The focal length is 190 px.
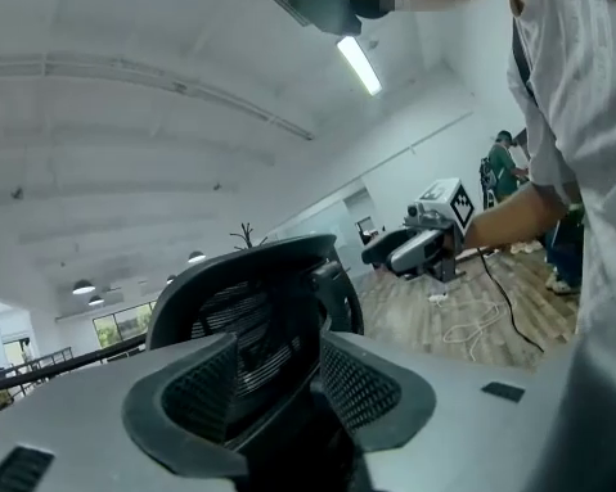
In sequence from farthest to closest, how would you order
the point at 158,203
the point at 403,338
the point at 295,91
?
the point at 158,203, the point at 295,91, the point at 403,338

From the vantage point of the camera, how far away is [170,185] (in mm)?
3818

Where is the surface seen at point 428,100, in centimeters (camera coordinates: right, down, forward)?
(251.0, -285.5, 308.9)

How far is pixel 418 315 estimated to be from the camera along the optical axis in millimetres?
2381

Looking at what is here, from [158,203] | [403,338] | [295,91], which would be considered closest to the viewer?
[403,338]

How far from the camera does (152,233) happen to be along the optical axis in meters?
4.85

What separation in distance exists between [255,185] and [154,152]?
3.13 metres

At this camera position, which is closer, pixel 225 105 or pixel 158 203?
pixel 225 105

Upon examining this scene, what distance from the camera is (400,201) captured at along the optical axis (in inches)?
157.39

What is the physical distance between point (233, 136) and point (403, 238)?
4173 mm

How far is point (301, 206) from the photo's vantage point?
5.13 metres

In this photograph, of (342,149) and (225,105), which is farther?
(342,149)

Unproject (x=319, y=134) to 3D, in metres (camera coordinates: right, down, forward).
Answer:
(0.335, -2.717, 4.355)

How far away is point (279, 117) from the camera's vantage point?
326.7cm

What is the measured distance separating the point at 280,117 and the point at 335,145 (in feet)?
4.94

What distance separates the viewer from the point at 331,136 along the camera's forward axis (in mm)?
4261

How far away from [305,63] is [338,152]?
216.7 centimetres

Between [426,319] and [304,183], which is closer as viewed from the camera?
[426,319]

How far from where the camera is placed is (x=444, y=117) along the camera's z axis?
3.06m

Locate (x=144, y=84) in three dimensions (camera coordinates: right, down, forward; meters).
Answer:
(-1.859, -1.947, 1.384)

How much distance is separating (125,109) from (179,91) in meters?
0.88

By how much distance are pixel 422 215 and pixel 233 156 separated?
4.65 metres

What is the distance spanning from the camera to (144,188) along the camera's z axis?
3.35m
